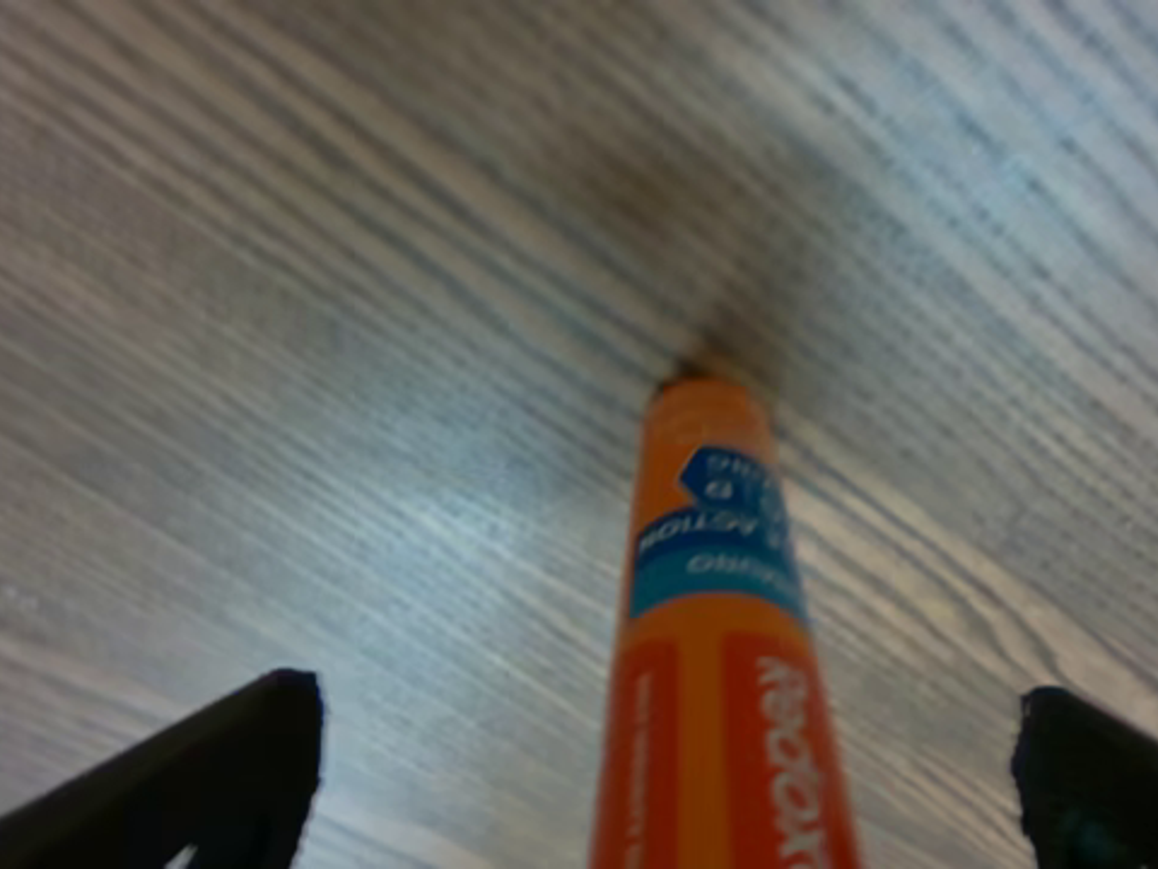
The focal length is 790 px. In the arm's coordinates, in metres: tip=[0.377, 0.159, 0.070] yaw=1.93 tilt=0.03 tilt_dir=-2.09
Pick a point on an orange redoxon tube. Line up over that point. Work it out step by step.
Orange redoxon tube: at (720, 776)
Where the gripper would land: (660, 713)
Error right in the picture ≈ 0.007 m
Error up in the picture ≈ 0.006 m (measured in the arm's xy plane; from this camera angle, the point appears below the landing spot)
Picture right, in the arm's axes = (cos(yaw), sin(yaw)) = (cos(1.93), sin(1.93)) = (-0.352, 0.936)
Picture up, in the arm's axes = (-sin(yaw), cos(yaw)) = (-0.936, -0.352)
Move = error right × picture right + error up × picture up = 0.007 × (-0.352, 0.936) + 0.006 × (-0.936, -0.352) = (-0.008, 0.004) m
Target = tip + move = (0.377, 0.159) + (-0.008, 0.004) = (0.369, 0.163) m
Length of the move = √((-0.008)² + 0.004²) = 0.009 m
Lined up before moving (within 0.02 m)? 0.009 < 0.02, so yes
